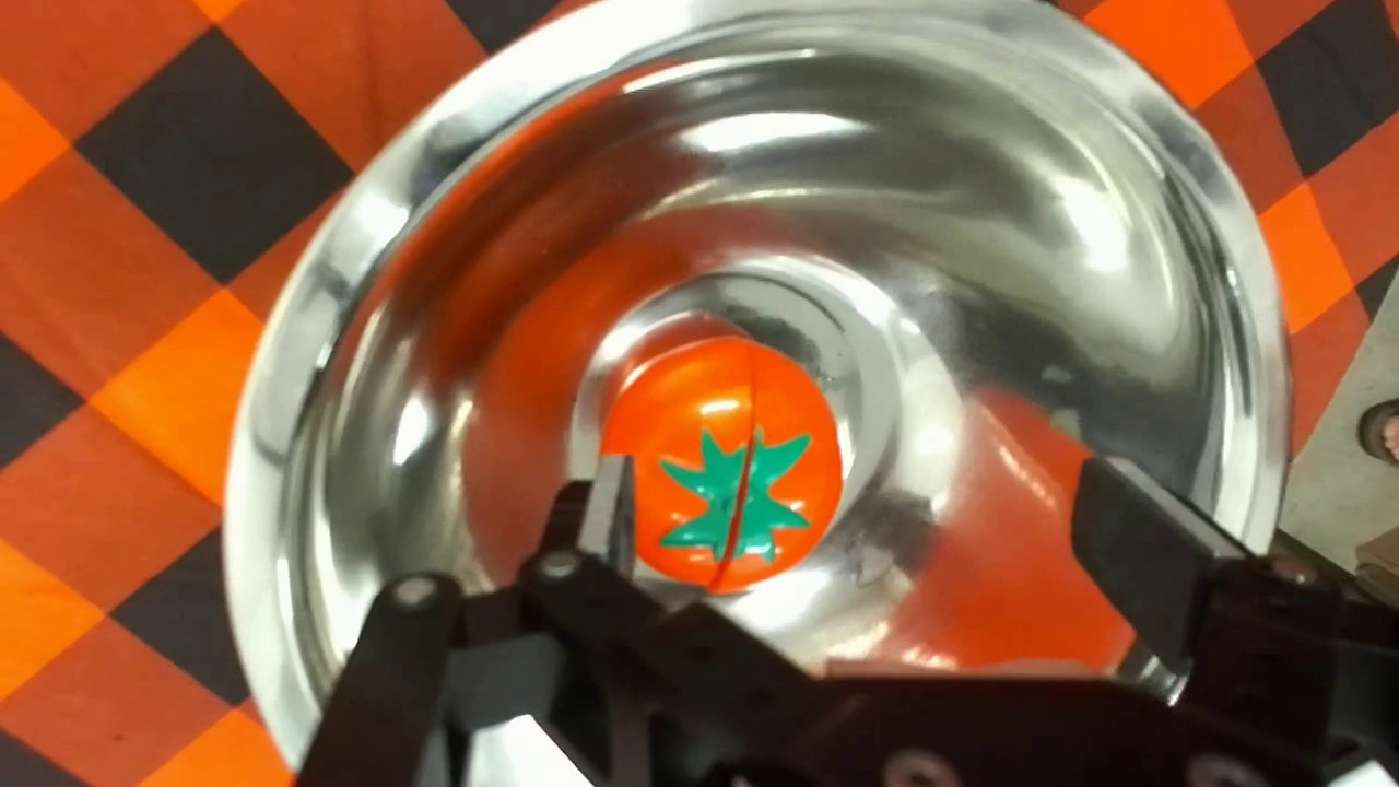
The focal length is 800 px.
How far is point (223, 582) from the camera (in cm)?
20.6
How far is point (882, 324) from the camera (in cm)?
19.9
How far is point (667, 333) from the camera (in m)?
0.194
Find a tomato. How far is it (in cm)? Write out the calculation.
Location: (700, 422)
Edge pixels: (689, 345), (766, 579)
Apparent span = sqrt((766 - 689)**2 + (579 - 345)**2) = 246 px
True span ~ 5.7 cm
Depth = focal length * true span / apparent span = 800 * 5.7 / 246 = 18.5 cm
